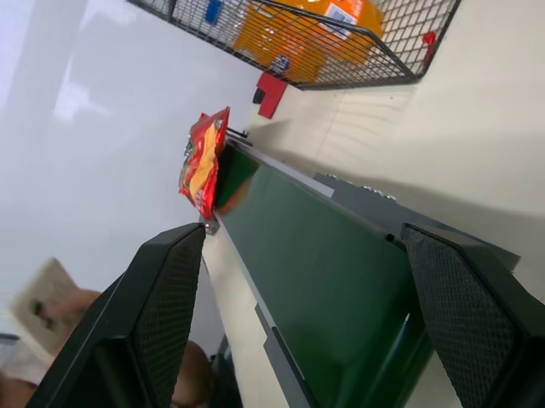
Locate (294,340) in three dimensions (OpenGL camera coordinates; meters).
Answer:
(0.010, -0.064, -0.159)

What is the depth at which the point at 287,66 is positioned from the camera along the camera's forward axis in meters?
0.420

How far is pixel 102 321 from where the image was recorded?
0.198 ft

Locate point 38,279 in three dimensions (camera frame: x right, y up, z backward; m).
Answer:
(-0.201, -0.063, -0.287)

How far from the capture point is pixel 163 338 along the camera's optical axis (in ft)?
0.227

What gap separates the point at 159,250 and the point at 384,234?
0.082 meters

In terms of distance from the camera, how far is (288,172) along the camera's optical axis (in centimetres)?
25.2

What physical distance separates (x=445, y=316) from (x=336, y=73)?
1.192ft

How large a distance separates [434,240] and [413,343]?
0.116 feet

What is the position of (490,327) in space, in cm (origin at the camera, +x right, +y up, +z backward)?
(4.1, -2.3, -6.4)

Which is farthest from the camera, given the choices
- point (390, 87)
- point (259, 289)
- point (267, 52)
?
point (267, 52)

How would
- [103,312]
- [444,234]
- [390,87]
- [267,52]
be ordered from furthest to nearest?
[267,52], [390,87], [444,234], [103,312]

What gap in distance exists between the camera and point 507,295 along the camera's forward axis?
63 mm

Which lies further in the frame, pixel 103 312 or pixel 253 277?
pixel 253 277

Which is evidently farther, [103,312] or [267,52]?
[267,52]

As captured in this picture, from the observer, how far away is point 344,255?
142 mm

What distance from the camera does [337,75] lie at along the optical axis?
0.390m

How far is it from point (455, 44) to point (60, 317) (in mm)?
391

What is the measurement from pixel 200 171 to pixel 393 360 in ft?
1.258

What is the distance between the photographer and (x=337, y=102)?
0.375 metres

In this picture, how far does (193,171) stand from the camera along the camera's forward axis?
46.7 centimetres

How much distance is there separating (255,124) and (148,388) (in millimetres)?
610

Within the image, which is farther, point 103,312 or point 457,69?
point 457,69
